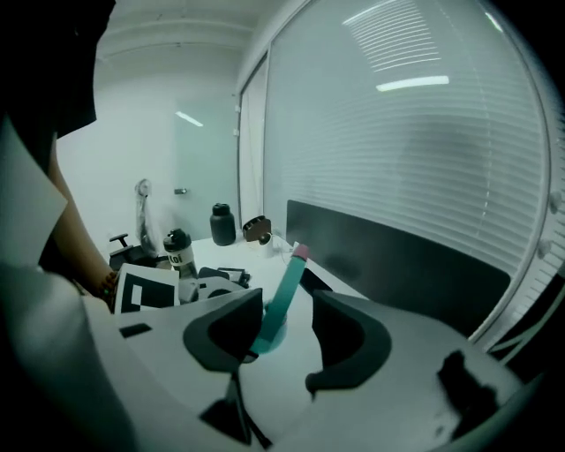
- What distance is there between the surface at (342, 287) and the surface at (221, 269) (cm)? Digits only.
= 45.4
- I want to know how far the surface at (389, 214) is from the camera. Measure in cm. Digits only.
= 31.3
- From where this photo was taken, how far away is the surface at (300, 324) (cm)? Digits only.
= 29.8
